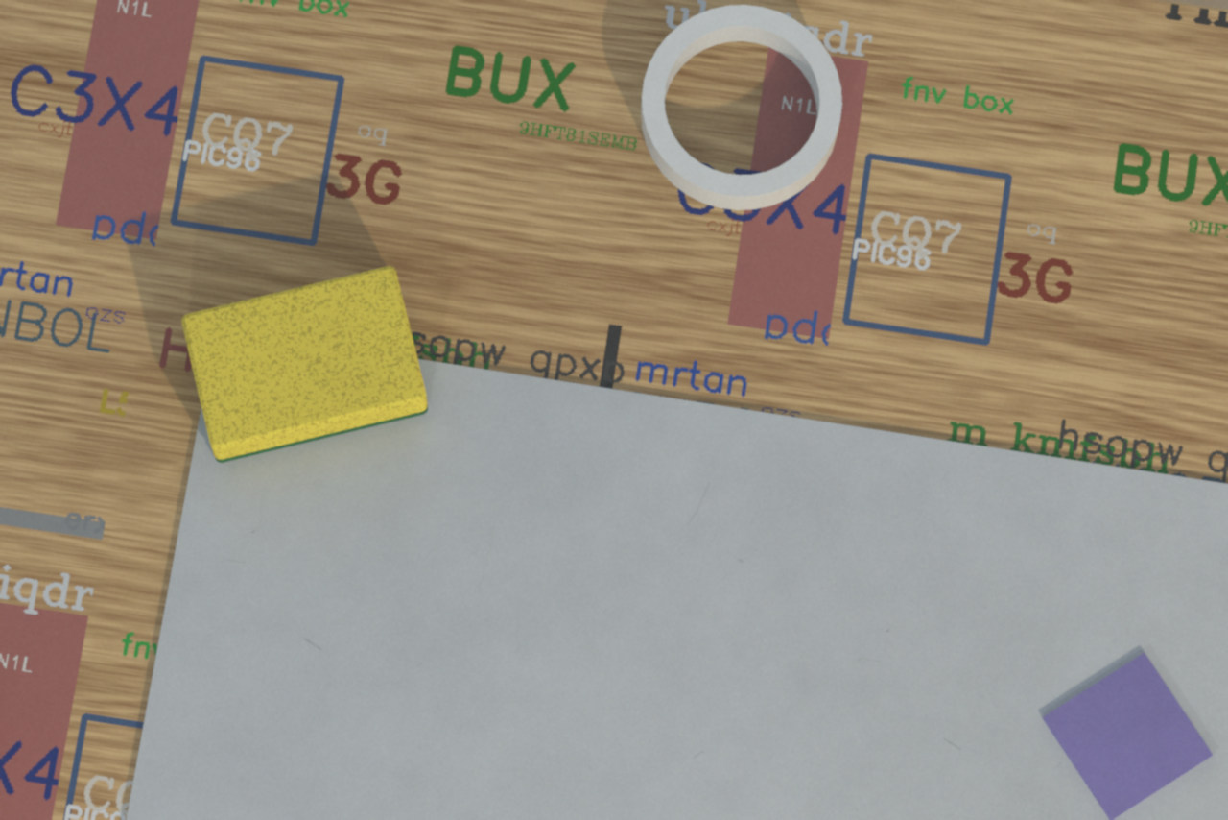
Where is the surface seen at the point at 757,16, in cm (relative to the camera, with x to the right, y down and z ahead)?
(7.0, -19.3, 218.7)

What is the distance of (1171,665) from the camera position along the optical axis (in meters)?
2.136

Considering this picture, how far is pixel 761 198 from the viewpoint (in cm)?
217.2

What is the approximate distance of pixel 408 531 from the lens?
84.53 inches

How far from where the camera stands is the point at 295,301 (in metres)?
2.141

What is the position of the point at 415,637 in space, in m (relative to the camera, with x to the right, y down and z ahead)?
(-0.095, 0.109, 2.135)

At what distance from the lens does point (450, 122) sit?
2198mm

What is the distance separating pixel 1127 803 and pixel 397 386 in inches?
15.74

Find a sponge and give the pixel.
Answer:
[305, 364]

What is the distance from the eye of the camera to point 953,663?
2.135 m

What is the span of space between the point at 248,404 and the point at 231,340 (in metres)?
0.033

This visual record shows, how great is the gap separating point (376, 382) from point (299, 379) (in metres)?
0.037

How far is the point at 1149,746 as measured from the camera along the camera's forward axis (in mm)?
2124

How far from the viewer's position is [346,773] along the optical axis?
2120 mm

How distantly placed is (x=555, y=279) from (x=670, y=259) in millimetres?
57
